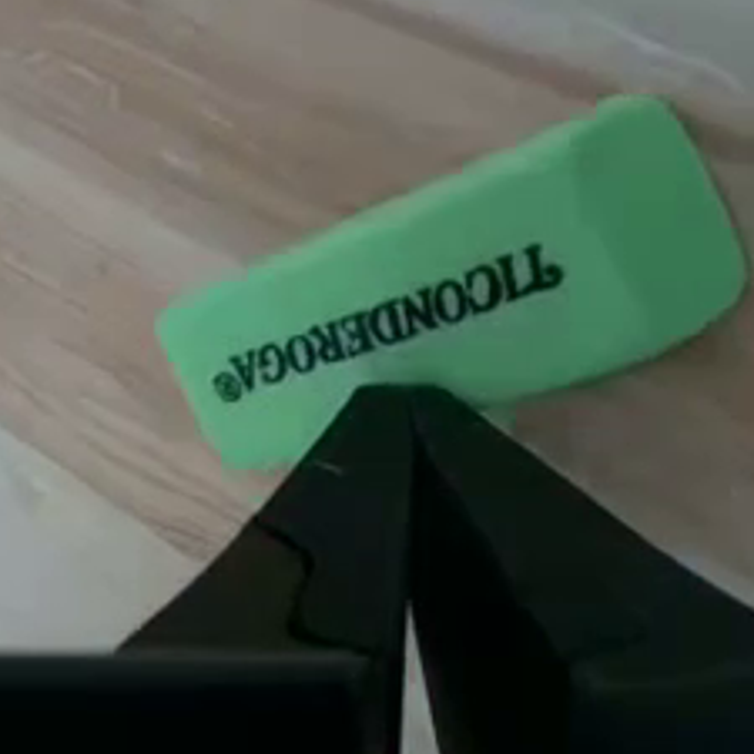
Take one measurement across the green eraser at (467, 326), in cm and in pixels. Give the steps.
Physical size ≈ 2.1 cm
Endpoints: (408, 195), (501, 399)
Apparent size = √((501 − 408)² + (399 − 195)²) = 224 px
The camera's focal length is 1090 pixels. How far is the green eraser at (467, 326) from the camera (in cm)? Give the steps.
Distance from the camera = focal length × physical size ÷ apparent size = 1090 × 2.1 ÷ 224 = 10.2 cm
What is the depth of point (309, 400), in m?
0.11
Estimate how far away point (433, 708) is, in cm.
9.2
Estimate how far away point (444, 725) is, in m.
0.09
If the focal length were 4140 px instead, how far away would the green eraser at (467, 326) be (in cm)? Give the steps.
Distance from the camera = focal length × physical size ÷ apparent size = 4140 × 2.1 ÷ 224 = 38.8 cm
